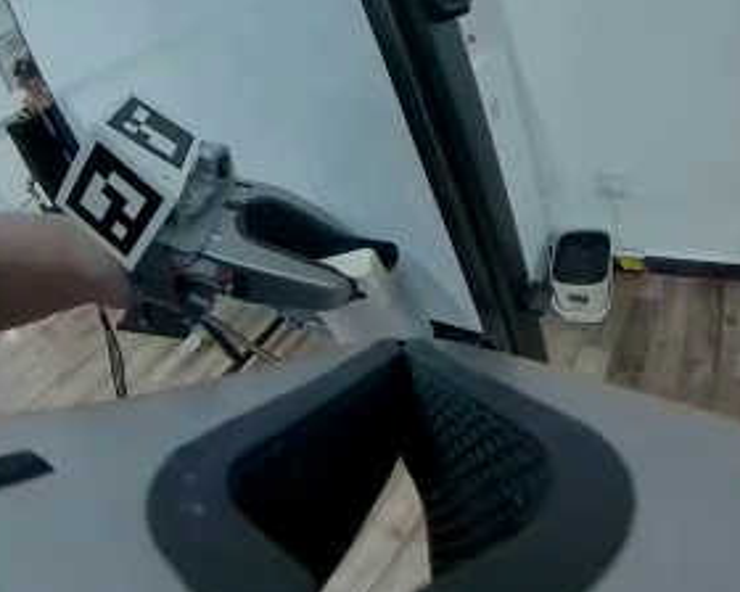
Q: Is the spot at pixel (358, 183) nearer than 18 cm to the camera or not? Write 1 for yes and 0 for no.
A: 0
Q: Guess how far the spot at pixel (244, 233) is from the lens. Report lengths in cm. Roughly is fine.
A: 26 cm
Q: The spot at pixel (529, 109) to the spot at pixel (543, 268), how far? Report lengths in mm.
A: 532 mm
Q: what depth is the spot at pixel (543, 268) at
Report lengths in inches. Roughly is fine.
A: 50 in
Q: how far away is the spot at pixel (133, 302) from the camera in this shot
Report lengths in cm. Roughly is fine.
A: 27 cm
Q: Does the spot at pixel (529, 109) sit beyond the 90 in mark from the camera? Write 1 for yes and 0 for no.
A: 0
